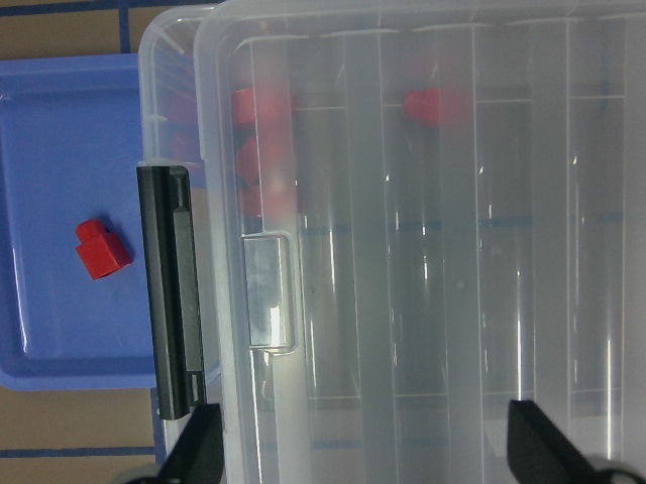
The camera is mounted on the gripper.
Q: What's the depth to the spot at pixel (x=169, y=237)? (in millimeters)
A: The spot at pixel (x=169, y=237) is at a depth of 320 millimetres.
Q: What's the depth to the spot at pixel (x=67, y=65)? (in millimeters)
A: The spot at pixel (x=67, y=65) is at a depth of 455 millimetres.
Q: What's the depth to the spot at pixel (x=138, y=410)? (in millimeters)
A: The spot at pixel (x=138, y=410) is at a depth of 515 millimetres.
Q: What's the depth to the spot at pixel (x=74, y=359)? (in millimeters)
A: The spot at pixel (x=74, y=359) is at a depth of 510 millimetres.
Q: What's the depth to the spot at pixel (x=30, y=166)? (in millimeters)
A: The spot at pixel (x=30, y=166) is at a depth of 490 millimetres.
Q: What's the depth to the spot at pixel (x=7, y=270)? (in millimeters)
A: The spot at pixel (x=7, y=270) is at a depth of 496 millimetres.
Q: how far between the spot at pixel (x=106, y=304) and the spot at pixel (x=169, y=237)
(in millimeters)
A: Between the spot at pixel (x=106, y=304) and the spot at pixel (x=169, y=237), the distance is 236 millimetres.
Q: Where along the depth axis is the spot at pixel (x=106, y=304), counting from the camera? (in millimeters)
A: Along the camera's viewing axis, the spot at pixel (x=106, y=304) is 504 millimetres out.
